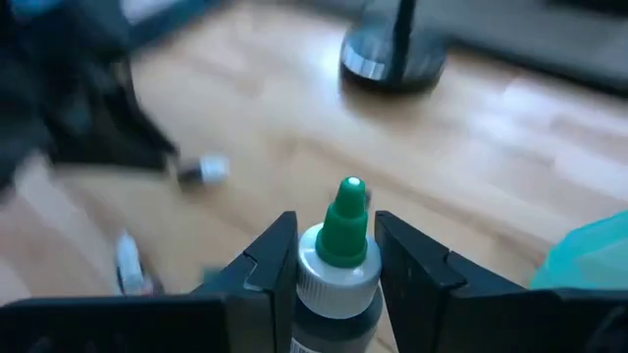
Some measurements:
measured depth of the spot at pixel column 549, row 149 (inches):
12.5
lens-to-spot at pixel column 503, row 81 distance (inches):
15.2
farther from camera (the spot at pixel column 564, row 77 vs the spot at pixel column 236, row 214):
spot at pixel column 564, row 77
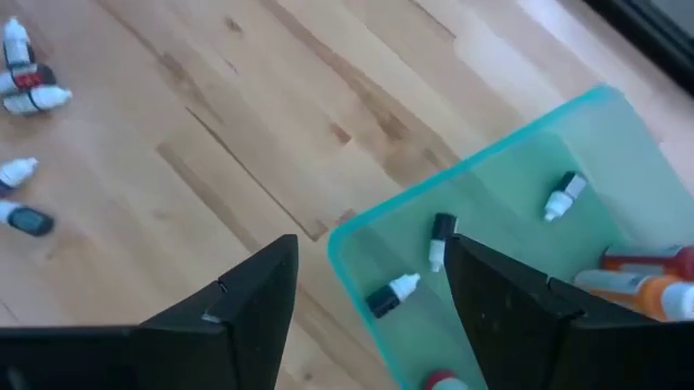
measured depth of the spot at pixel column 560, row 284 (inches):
2.9
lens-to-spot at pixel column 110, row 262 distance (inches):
11.4
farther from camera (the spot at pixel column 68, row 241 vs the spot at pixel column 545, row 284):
spot at pixel column 68, row 241
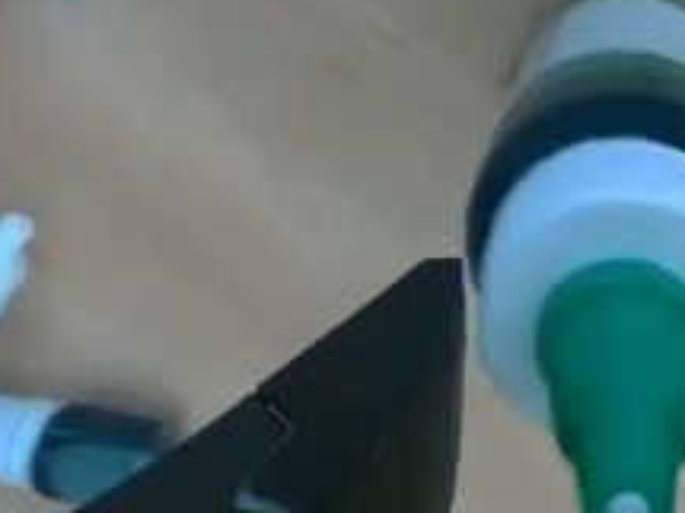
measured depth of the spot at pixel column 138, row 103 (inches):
8.0
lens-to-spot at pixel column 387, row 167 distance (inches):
7.7
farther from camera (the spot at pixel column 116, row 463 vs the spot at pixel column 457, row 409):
spot at pixel column 116, row 463
